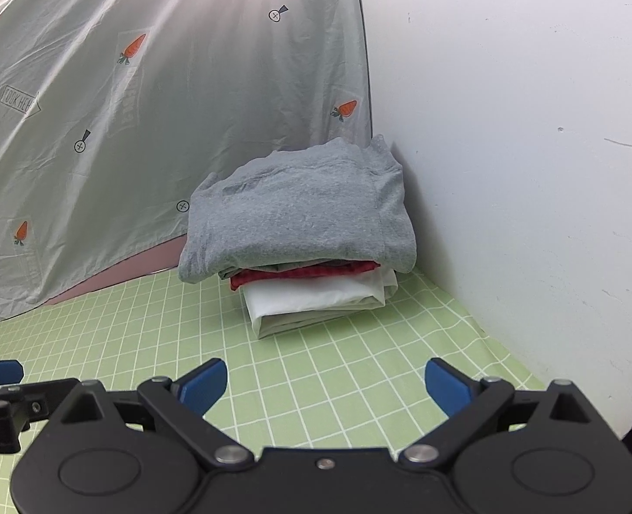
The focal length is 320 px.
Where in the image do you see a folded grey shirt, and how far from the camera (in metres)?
(300, 213), 0.431 metres

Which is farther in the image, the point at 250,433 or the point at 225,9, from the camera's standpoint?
the point at 225,9

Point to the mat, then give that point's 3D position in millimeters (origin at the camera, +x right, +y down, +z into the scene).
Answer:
(344, 362), at (37, 138, 411)

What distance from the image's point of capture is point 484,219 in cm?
38.4

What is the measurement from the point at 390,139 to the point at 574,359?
47.2 centimetres

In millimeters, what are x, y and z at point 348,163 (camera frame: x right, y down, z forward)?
(49, -146, 492)

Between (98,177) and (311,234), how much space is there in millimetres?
497

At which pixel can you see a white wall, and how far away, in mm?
(517, 174), 308 mm

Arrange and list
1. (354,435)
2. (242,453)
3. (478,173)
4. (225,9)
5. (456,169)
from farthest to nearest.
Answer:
(225,9) → (456,169) → (478,173) → (354,435) → (242,453)

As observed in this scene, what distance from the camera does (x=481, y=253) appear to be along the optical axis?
0.403m

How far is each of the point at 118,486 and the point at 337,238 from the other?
388mm

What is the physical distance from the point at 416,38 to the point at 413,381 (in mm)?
487

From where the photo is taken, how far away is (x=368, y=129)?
628 mm

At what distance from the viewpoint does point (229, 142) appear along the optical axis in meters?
0.640

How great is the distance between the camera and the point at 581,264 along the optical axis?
24.3cm

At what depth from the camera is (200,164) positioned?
647 mm

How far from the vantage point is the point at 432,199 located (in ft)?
1.607

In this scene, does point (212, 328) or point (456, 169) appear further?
point (212, 328)

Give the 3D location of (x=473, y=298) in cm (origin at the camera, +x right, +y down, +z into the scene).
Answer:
(23.4, 6.0, 44.1)

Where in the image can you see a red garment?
(300, 276)

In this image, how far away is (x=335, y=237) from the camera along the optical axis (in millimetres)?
417
